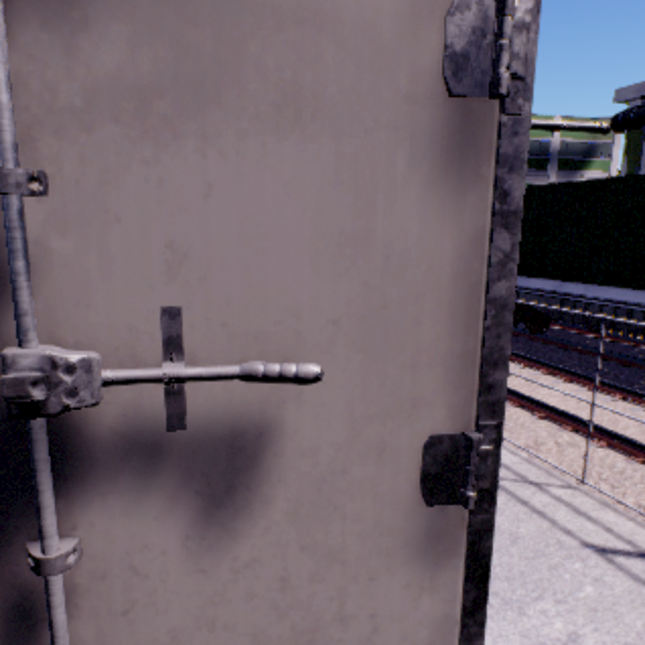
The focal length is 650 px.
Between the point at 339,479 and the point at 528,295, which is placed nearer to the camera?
the point at 339,479

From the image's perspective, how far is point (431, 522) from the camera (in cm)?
177

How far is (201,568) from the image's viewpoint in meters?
1.63

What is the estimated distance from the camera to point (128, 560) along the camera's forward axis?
1582mm

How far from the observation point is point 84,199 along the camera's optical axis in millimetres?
1458

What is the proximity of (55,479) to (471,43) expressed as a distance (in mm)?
1417

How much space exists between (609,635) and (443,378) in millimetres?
4798

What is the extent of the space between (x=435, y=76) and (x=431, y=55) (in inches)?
1.7

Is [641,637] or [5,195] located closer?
[5,195]

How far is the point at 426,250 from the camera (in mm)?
1656

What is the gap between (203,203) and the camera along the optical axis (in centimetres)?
152

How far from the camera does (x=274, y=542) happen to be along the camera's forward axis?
1.67m

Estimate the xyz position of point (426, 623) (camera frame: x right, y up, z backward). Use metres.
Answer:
(0.30, -0.89, -1.81)

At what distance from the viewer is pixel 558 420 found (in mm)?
10184

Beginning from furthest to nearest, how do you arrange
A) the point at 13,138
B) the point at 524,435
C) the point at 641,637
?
the point at 524,435
the point at 641,637
the point at 13,138

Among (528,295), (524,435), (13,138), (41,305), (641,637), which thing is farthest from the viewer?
(528,295)

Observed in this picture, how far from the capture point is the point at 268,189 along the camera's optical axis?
5.08 ft

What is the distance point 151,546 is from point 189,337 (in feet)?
1.81

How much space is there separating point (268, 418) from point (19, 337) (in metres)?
0.61

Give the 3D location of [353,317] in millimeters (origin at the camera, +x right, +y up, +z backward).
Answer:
(76, 2, -1636)

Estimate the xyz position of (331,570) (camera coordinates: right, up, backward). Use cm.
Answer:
(2, -69, -172)

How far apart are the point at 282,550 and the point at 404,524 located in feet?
1.13

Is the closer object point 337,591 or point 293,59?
point 293,59
